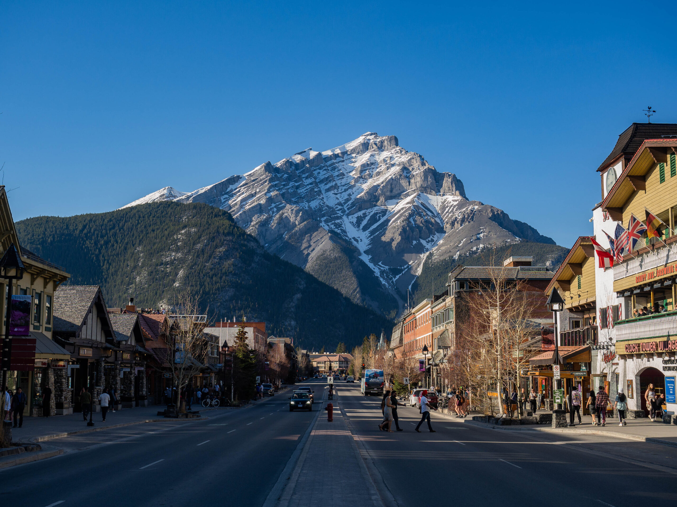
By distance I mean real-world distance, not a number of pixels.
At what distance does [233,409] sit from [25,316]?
3499 centimetres

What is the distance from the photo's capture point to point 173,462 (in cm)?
1723

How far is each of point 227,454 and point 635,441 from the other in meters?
15.7

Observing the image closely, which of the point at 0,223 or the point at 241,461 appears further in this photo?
the point at 0,223

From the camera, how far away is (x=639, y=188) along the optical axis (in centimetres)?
3431

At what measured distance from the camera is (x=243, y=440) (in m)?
24.0

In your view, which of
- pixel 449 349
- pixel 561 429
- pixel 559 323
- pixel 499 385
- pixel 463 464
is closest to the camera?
pixel 463 464

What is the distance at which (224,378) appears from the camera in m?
61.4

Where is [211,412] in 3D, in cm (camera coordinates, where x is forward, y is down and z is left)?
(4944, 1269, 1014)

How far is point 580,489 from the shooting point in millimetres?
12914

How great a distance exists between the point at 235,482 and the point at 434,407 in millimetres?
41410

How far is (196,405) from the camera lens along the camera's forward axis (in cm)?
6222

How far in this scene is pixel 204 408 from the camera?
5619cm

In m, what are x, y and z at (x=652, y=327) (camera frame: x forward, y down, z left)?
(31.78, 3.82, -16.12)

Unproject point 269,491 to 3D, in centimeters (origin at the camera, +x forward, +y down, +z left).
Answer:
(1247, 480, 139)

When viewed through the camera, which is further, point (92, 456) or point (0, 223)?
point (0, 223)

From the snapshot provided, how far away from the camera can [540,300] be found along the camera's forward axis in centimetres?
7244

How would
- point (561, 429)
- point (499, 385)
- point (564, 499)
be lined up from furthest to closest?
point (499, 385), point (561, 429), point (564, 499)

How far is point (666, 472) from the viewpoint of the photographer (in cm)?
1560

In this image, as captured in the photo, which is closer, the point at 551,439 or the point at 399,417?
the point at 551,439

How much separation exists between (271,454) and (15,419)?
650 inches

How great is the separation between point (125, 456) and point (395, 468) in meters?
8.56

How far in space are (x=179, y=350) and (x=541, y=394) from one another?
28675 millimetres
